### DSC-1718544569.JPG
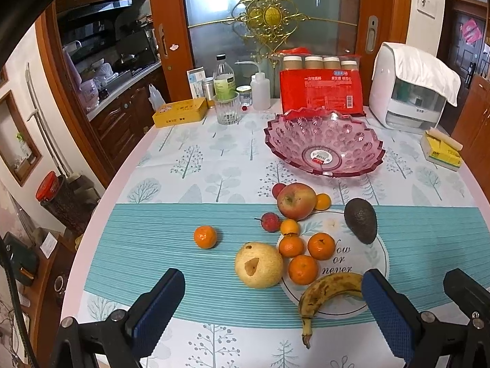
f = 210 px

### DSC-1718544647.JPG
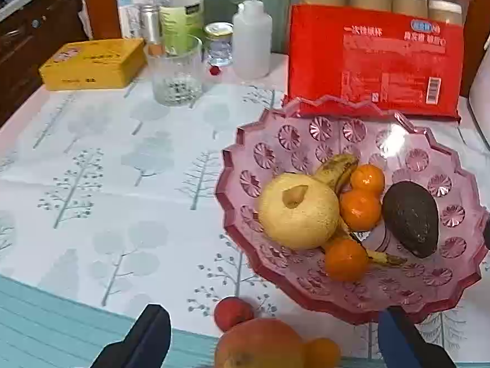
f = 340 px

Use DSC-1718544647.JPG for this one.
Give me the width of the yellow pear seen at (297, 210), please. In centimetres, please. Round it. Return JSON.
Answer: {"answer_cm": 7}
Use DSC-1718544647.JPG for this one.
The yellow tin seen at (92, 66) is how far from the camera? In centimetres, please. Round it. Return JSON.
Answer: {"answer_cm": 47}
